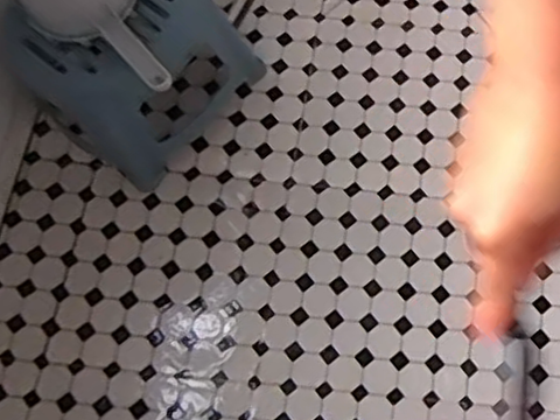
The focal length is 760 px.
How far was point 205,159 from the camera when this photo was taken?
1237mm

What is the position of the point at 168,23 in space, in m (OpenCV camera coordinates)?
(-0.148, -0.261, 1.106)

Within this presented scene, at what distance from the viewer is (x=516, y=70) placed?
313 millimetres

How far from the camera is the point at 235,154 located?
578 millimetres

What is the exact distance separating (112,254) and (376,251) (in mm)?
266

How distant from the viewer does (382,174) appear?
358mm

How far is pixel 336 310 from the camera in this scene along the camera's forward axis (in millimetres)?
517

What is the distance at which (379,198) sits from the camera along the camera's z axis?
0.347 m

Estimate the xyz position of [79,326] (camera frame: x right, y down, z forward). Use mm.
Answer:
(-126, 75, 548)

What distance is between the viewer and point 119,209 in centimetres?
56.7

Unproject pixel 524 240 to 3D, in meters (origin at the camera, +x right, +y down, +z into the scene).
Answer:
(0.110, 0.014, 0.330)

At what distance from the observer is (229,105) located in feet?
4.000

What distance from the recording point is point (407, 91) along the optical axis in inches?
14.22

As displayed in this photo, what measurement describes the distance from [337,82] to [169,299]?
0.234 meters

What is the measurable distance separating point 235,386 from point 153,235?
0.120 meters
